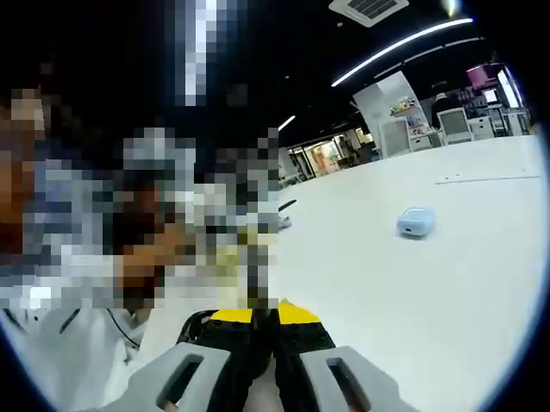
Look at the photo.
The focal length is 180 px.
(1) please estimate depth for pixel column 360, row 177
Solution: ~66.8 cm
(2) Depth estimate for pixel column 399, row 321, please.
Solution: ~8.6 cm
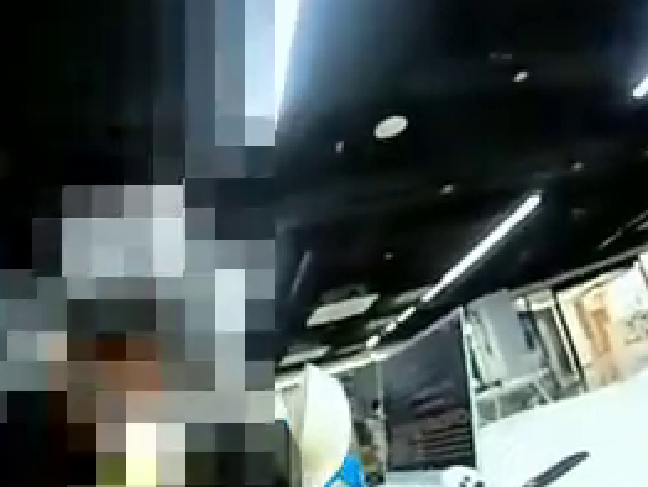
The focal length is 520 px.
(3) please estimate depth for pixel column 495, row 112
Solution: ~344.3 cm
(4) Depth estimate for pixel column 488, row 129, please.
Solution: ~362.0 cm
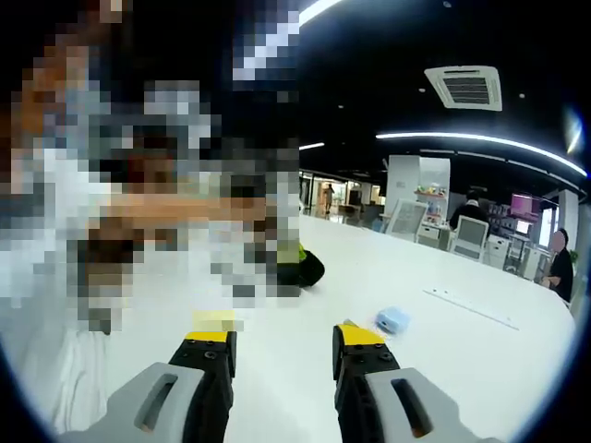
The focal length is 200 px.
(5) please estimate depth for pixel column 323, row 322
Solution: ~26.3 cm
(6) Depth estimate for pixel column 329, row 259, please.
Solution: ~54.9 cm
